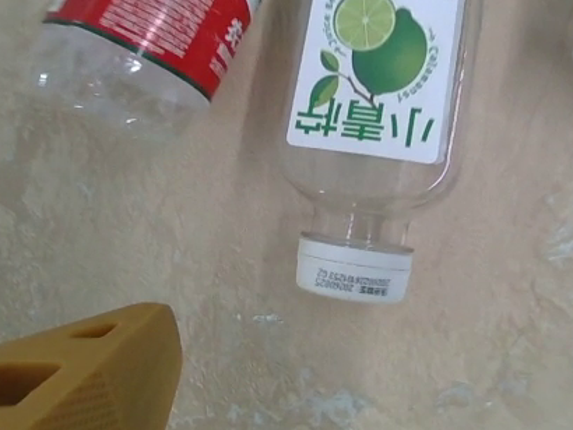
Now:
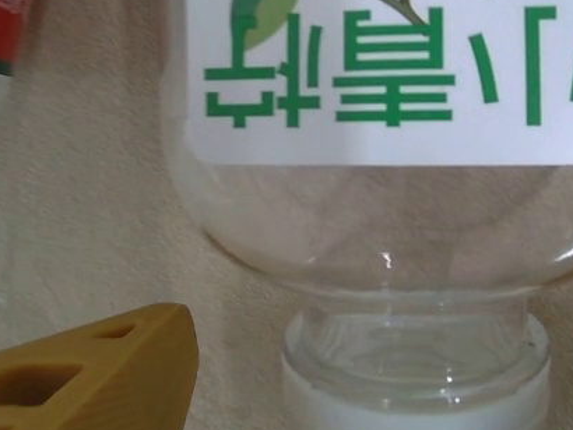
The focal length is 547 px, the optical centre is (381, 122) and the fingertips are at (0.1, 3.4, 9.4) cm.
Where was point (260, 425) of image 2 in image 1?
[272, 305]
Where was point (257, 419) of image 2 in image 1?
[271, 302]
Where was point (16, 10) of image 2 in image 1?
[220, 77]
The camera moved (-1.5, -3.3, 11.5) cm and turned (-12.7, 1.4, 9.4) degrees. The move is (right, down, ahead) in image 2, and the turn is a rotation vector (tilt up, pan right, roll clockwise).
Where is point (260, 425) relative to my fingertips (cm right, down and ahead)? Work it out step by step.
Same point in image 1: (272, 305)
Lens distortion: small
With the camera's turn undone = (272, 305) rotated by (12.7, -1.4, -9.4) degrees = (284, 194)
Parallax in y = 194 - 425 = -231 px
Pixels from centre = 194 - 122 = 72 px
Depth = (focal length * move down - pixels from centre * move ahead) / parallax = (547 * (-3.3) - 72 * 11.5) / (-231) = (-1805.1 - 828) / (-231) = -2633.1 / (-231) = 11.4 cm
Right of the camera = (x - centre x) * depth / focal length = (260 - 381) * 11.4 / 547 = -2.5 cm
Down from the camera = (y - centre y) * depth / focal length = (425 - 122) * 11.4 / 547 = 6.3 cm
From the fingertips = (right, down, depth) - fingertips = (-2.5, 6.3, 11.4) - (0.1, 3.4, 9.4) = (-2.6, 2.9, 2.0) cm
Would closing now pinch that exact spot? no
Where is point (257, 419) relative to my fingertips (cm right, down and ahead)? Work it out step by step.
Same point in image 1: (271, 302)
Lens distortion: small
With the camera's turn undone = (271, 302) rotated by (12.7, -1.4, -9.4) degrees = (283, 191)
Parallax in y = 191 - 419 = -228 px
Pixels from centre = 191 - 122 = 69 px
Depth = (focal length * move down - pixels from centre * move ahead) / parallax = (547 * (-3.3) - 69 * 11.5) / (-228) = (-1805.1 - 793.5) / (-228) = -2598.6 / (-228) = 11.4 cm
Right of the camera = (x - centre x) * depth / focal length = (257 - 381) * 11.4 / 547 = -2.6 cm
Down from the camera = (y - centre y) * depth / focal length = (419 - 122) * 11.4 / 547 = 6.2 cm
From the fingertips = (right, down, depth) - fingertips = (-2.6, 6.2, 11.4) - (0.1, 3.4, 9.4) = (-2.7, 2.8, 2.0) cm
Would closing now pinch that exact spot? no
